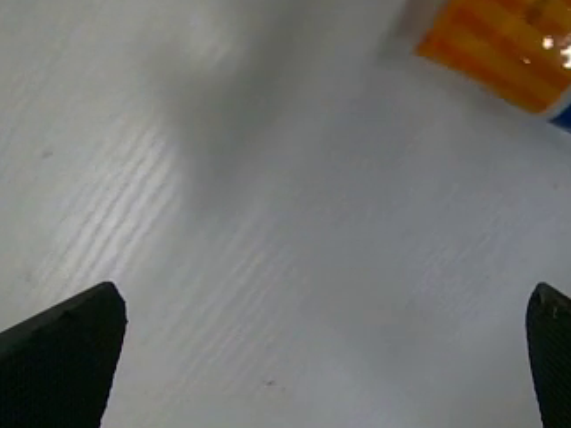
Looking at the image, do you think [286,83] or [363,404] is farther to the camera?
[363,404]

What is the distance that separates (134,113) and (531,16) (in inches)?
5.86

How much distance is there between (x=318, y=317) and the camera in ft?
0.94

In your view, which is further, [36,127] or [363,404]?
[363,404]

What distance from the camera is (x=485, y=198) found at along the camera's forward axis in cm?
27.7

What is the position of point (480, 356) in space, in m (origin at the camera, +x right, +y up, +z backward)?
(0.085, -0.062, -0.294)

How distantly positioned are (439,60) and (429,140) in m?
0.03

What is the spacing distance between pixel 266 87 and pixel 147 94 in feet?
0.15

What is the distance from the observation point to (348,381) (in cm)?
29.5

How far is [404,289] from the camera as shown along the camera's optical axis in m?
0.29

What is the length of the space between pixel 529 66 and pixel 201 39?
120 mm

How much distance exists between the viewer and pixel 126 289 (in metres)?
0.28

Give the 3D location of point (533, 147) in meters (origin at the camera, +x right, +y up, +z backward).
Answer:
(0.100, 0.027, -0.273)

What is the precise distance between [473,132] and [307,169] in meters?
0.07

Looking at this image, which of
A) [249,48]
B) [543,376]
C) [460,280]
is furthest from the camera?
[460,280]

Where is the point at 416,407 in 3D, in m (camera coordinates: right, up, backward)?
(0.058, -0.085, -0.298)

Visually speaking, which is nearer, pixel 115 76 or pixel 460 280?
pixel 115 76

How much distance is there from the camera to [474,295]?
0.29 metres

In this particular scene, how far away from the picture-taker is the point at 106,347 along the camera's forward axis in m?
0.15

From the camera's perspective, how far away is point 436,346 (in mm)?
292

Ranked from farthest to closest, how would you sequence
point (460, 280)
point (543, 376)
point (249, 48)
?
point (460, 280), point (249, 48), point (543, 376)

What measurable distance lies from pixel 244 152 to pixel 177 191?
30mm

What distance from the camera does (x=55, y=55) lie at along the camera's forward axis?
261 millimetres
